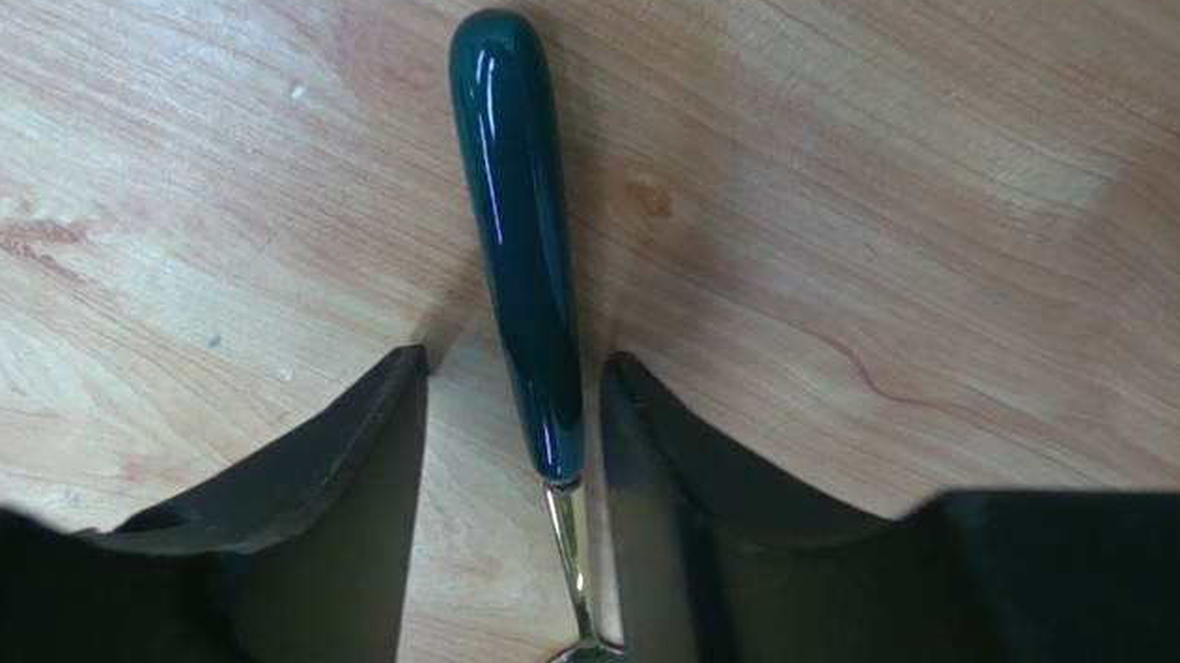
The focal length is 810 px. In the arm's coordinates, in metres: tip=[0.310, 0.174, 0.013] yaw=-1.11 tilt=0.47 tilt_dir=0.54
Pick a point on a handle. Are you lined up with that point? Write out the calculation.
Handle: at (503, 101)
Spot straight below the gripper: (509, 363)
Gap right in the picture ≈ 0.000 m
Gap up in the picture ≈ 0.051 m
Picture right, in the arm's axes = (cos(yaw), sin(yaw)) = (cos(-1.11), sin(-1.11)) = (0.445, -0.896)
Picture up, in the arm's axes = (-sin(yaw), cos(yaw)) = (0.896, 0.445)
Move = gap right · picture right + gap up · picture up = 0.000 · (0.445, -0.896) + 0.051 · (0.896, 0.445) = (0.046, 0.023) m
New position = tip + move = (0.310, 0.174) + (0.046, 0.023) = (0.356, 0.197) m
Length of the move = √(0.046² + 0.023²) = 0.051 m
Lined up (within 0.02 m)? 0.051 ≥ 0.02, so no
